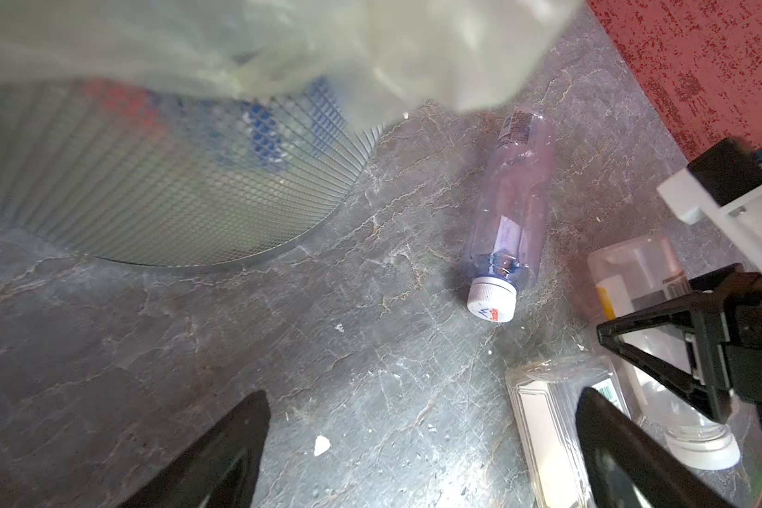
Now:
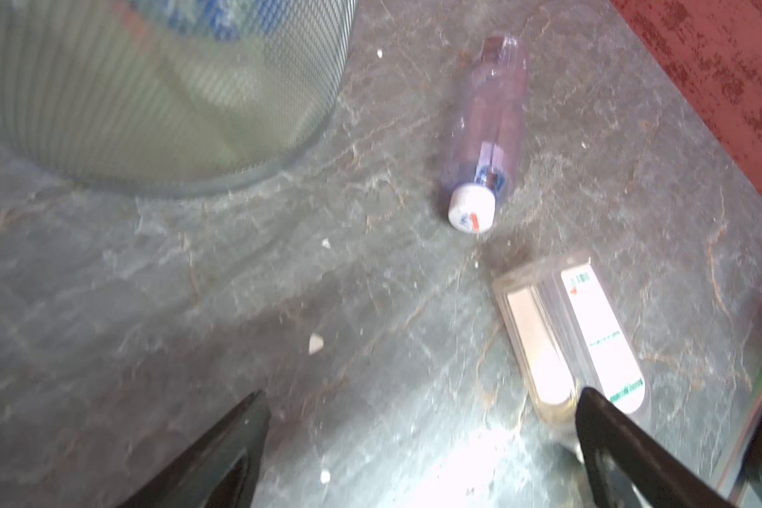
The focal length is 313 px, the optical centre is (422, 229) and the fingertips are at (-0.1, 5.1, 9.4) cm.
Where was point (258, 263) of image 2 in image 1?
[268, 350]
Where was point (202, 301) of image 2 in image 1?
[205, 396]
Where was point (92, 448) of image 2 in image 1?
out of view
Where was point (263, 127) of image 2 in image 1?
[290, 215]
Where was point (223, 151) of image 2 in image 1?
[245, 240]
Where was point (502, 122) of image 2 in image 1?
[527, 207]
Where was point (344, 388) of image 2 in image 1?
[348, 498]
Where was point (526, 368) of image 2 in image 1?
[534, 471]
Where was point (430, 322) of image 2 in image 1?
[441, 418]
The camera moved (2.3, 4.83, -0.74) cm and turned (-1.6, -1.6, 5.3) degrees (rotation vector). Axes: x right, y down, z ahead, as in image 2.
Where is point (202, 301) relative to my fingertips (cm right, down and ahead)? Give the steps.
In image 1: (205, 396)
Lens distortion: small
Without the rotation = (205, 396) rotated by (1.6, 1.6, -5.3) degrees = (236, 400)
Parallax in y = 400 - 301 = 99 px
Pixels from centre = 400 - 229 = 171 px
Depth = (focal length * move down - pixels from centre * move ahead) / parallax = (313 * 4.83 - 171 * (-0.74)) / 99 = (1511.79 - (-126.54)) / 99 = 1638.33 / 99 = 16.5 cm
Right of the camera ~ -11.6 cm
Down from the camera ~ 3.6 cm
From the fingertips = (right, down, depth) - fingertips = (-11.6, 3.6, 16.5) - (-0.1, 5.1, 9.4) = (-11.5, -1.5, 7.1) cm
Is that point where the fingertips would close? no
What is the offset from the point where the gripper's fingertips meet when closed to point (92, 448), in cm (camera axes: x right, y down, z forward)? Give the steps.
In image 1: out of view, so can't triangulate
Depth ~ 14.1 cm
Right of the camera ~ -14.9 cm
Down from the camera ~ 9.3 cm
From the fingertips = (right, down, depth) - fingertips = (-14.9, 9.3, 14.1) - (-0.1, 5.1, 9.4) = (-14.8, 4.2, 4.7) cm
Is that point where the fingertips would close? no
